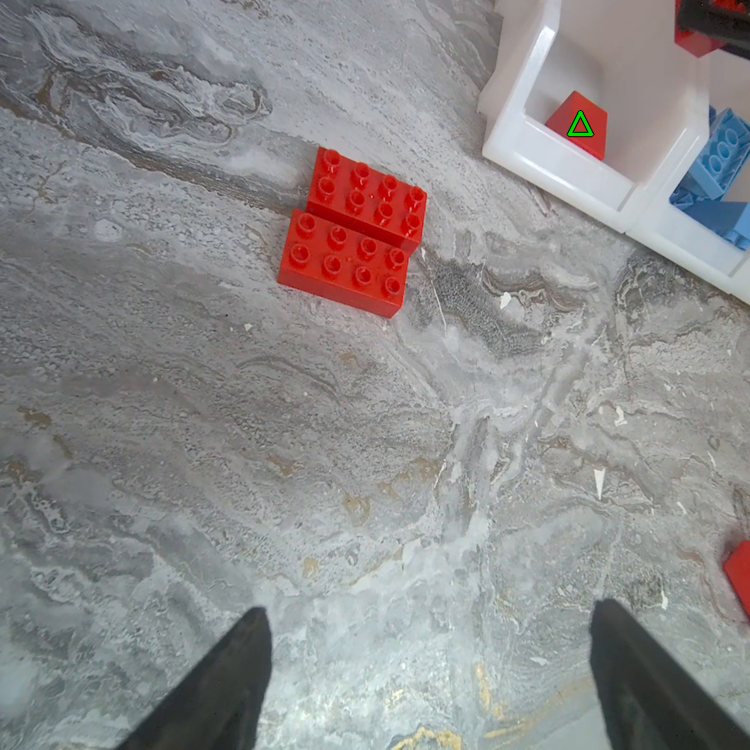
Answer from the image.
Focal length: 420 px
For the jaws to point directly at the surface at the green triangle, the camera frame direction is up.
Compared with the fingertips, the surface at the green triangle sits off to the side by 106 mm to the right.
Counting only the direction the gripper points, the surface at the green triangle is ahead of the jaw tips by 271 mm.
